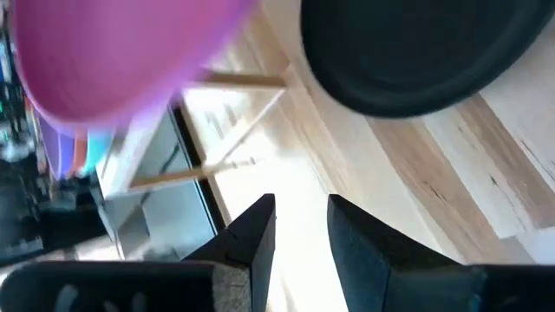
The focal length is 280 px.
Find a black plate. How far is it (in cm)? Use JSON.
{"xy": [405, 55], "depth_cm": 23.4}
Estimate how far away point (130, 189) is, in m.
0.416
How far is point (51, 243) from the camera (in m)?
3.562
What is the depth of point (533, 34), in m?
0.165
